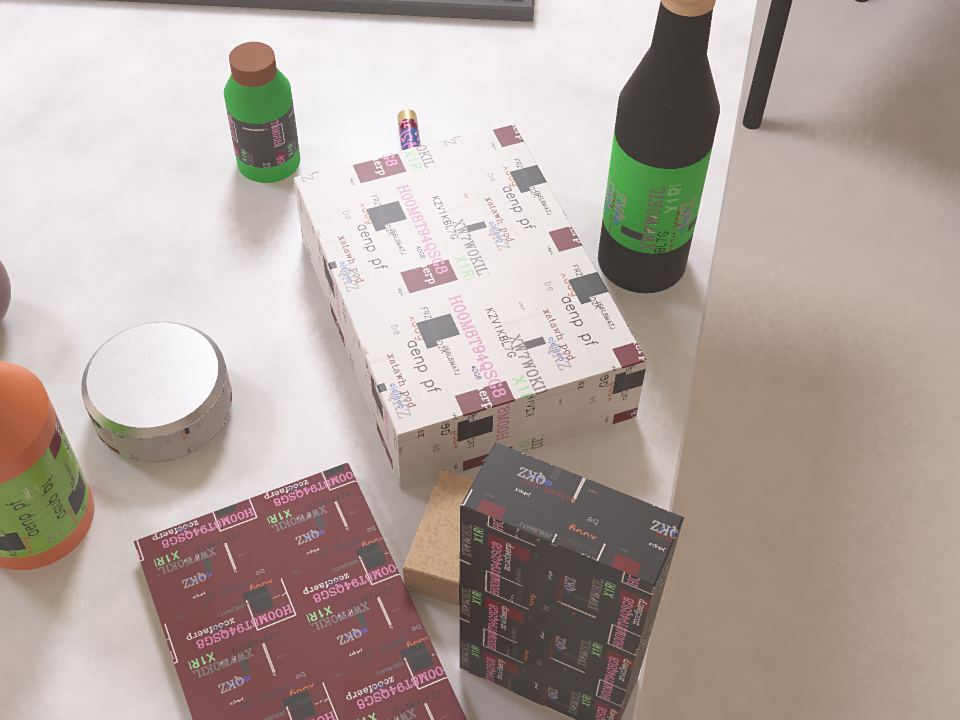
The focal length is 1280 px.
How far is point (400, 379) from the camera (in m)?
0.729
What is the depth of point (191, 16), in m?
1.009
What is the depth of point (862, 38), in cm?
208.1
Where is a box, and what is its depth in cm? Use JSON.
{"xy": [438, 542], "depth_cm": 70.3}
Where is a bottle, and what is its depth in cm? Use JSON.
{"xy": [261, 115], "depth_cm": 85.2}
